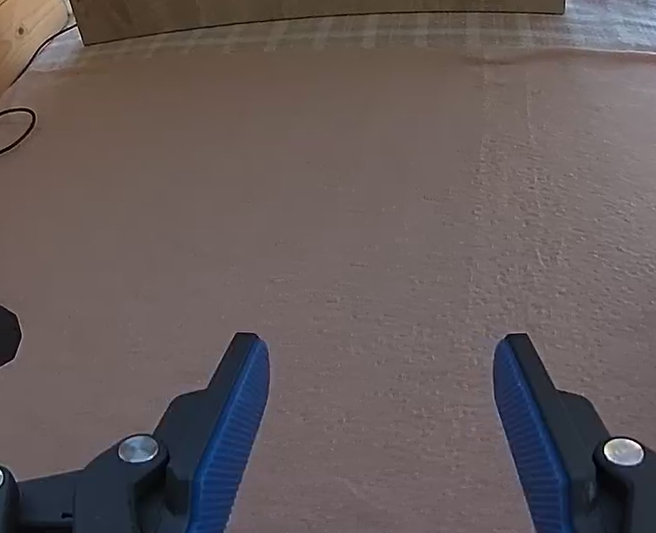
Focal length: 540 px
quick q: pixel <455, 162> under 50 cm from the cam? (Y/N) Y
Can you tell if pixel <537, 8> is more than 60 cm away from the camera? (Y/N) N
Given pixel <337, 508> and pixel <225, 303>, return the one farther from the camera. pixel <225, 303>
